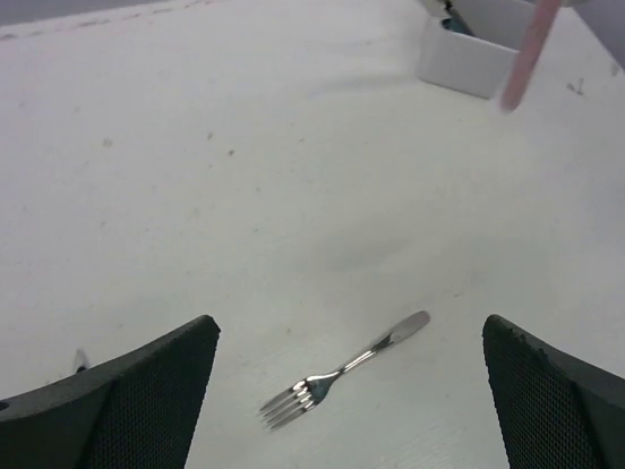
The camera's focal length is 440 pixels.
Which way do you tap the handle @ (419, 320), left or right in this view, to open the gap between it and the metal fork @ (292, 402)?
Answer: right
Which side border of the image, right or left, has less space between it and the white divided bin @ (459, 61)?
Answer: right
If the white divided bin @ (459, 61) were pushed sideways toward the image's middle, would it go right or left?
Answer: left
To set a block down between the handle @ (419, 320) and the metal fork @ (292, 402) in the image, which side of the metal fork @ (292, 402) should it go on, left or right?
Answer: right
